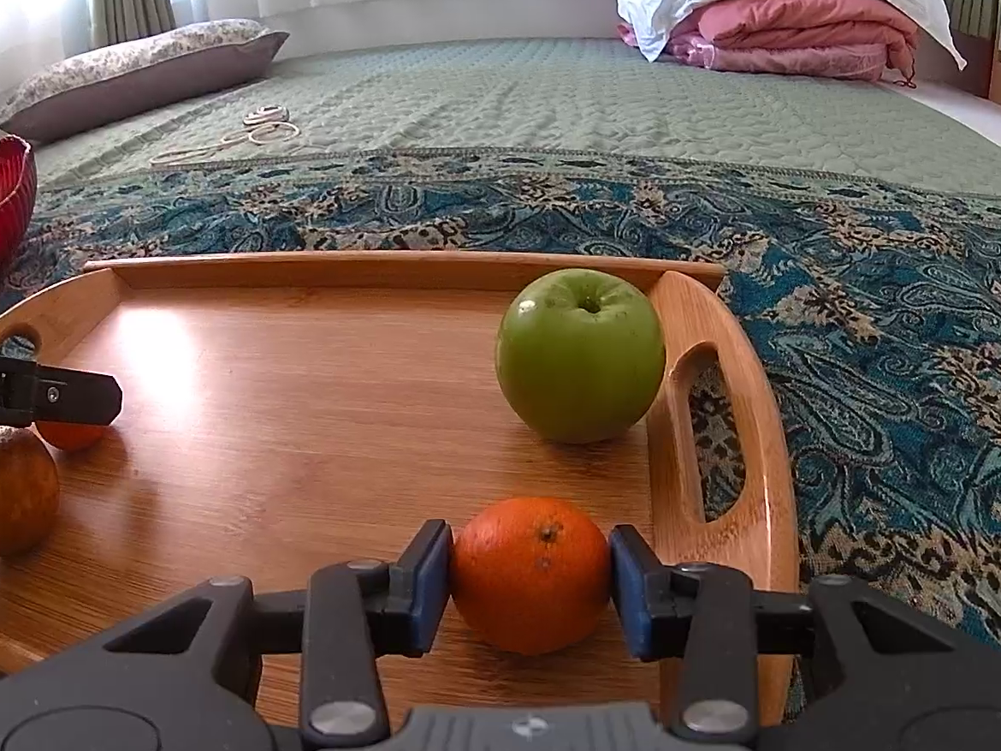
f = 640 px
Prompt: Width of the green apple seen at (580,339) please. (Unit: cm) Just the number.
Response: 5.5

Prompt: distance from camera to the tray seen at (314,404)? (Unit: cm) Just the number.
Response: 24.1

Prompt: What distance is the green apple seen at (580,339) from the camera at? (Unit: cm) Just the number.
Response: 19.6

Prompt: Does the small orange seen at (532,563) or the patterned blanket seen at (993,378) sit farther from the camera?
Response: patterned blanket

